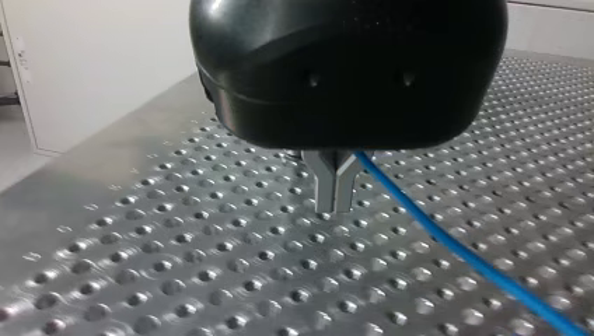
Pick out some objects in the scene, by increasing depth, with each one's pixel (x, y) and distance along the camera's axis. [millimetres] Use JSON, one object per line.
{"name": "white cabinet", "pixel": [552, 27], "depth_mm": 1033}
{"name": "white cabinet", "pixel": [81, 66], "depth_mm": 1352}

